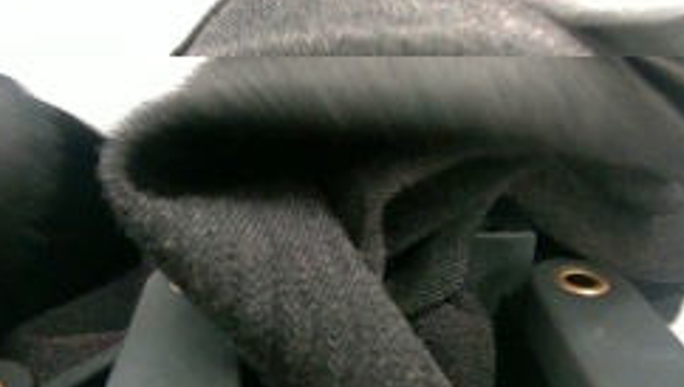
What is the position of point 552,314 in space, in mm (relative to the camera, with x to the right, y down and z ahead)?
(26, 15, 76)

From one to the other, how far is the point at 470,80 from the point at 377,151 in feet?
0.043

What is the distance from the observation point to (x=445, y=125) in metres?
0.071

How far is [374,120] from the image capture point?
0.229 feet

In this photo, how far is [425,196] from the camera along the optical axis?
0.079m

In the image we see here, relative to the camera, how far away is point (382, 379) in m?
0.064

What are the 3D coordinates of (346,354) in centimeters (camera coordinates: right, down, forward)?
(0.0, 1.7, 6.3)

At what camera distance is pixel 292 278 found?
6.4cm

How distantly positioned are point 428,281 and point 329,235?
2.2 cm

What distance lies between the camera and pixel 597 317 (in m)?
0.075

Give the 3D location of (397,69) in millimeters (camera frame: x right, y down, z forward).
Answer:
(6, -14, 70)

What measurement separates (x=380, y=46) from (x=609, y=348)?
0.141 feet

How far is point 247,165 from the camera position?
0.232 feet

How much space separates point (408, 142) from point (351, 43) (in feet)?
0.043

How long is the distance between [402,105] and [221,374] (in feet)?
0.118

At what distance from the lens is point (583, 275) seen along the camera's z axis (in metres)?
0.083

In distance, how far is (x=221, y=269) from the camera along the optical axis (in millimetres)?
63

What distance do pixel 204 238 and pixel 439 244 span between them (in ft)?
0.108
